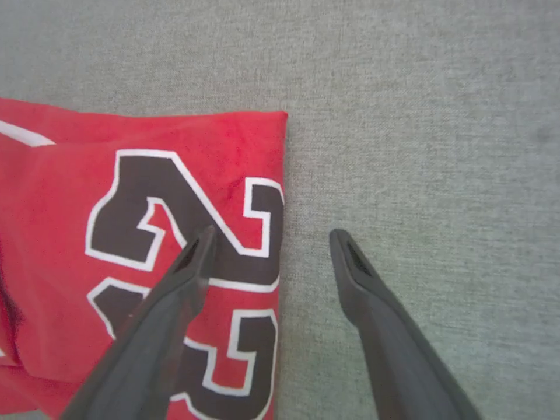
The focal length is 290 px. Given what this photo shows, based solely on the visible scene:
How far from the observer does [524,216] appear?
0.337 feet

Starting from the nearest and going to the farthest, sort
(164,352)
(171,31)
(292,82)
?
(164,352), (292,82), (171,31)

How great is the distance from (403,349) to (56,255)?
0.493 feet

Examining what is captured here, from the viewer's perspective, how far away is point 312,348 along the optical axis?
0.114 metres

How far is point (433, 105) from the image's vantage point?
11.7 centimetres

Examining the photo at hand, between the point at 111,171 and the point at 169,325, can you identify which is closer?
the point at 169,325

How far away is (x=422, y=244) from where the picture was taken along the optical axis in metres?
0.109

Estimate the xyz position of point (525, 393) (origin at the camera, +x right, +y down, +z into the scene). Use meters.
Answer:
(0.080, 0.060, 0.096)

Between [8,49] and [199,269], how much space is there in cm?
26.6

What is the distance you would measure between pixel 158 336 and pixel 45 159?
137mm

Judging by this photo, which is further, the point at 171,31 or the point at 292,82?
the point at 171,31

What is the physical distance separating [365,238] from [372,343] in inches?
1.92

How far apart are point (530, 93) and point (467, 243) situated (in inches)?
2.43

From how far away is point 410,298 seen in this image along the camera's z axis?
10.8 centimetres

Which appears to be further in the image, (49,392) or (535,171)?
(49,392)

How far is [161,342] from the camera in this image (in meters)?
0.065

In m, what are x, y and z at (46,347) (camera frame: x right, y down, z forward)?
(-0.121, 0.072, 0.140)

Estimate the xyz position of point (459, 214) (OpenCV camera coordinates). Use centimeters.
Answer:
(6.5, 0.2, 10.8)

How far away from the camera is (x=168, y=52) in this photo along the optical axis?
0.158 meters

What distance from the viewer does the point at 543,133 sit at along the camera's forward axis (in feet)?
0.347

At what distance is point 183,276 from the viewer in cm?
8.2

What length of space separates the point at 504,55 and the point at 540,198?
0.058m

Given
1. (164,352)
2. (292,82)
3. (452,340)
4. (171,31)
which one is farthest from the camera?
(171,31)
